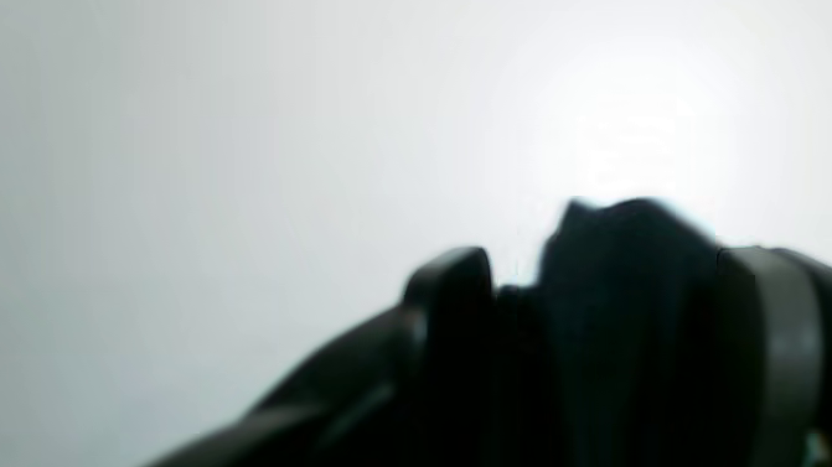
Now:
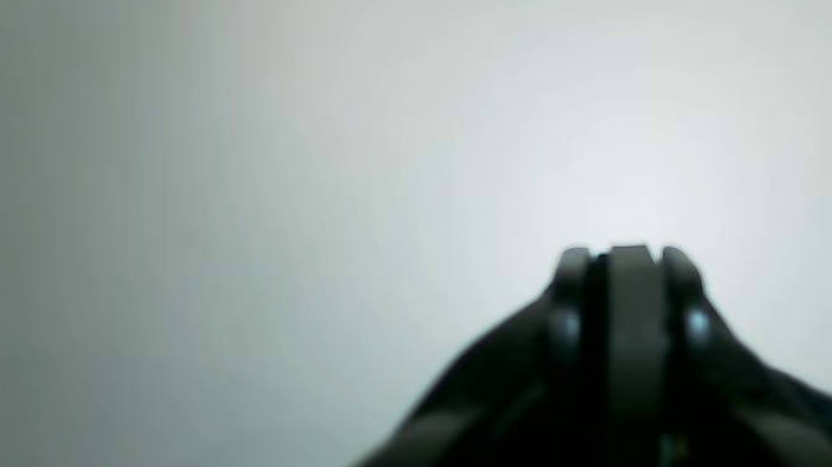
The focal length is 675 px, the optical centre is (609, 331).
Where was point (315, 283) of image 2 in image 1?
[275, 117]
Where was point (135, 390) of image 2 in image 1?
[40, 240]
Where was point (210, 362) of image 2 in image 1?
[137, 210]
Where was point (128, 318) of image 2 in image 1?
[31, 148]
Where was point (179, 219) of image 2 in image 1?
[98, 24]
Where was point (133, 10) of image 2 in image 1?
out of view
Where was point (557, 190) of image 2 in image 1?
[589, 20]
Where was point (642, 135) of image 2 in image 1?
out of view
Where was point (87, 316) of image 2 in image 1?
out of view
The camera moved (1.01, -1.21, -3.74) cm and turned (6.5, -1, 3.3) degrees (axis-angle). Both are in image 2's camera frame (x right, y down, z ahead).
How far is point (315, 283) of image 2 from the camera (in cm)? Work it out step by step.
Same point in image 1: (275, 117)
Lens distortion: small
Without the rotation = (275, 117) rotated by (-6.5, 1, -3.3) degrees = (289, 218)
Shift in y = 218 - 283 = -65 px
Pixels from centre = 218 - 331 = -113 px
Depth = (focal length × move down - pixels from centre × move ahead) / shift = (675 × (-1.21) - (-113) × (-3.74)) / (-65) = (-816.75 - 422.62) / (-65) = -1239.37 / (-65) = 19.1 cm
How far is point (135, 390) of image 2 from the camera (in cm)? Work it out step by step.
Same point in image 1: (40, 240)
Lens distortion: small
Without the rotation = (40, 240) rotated by (-6.5, 1, -3.3) degrees = (61, 350)
Shift in x = 61 - 135 = -74 px
Pixels from centre = 61 - 609 = -548 px
Depth = (focal length × move right - pixels from centre × move ahead) / shift = (675 × 1.01 - (-548) × (-3.74)) / (-74) = (681.75 - 2049.52) / (-74) = -1367.77 / (-74) = 18.5 cm
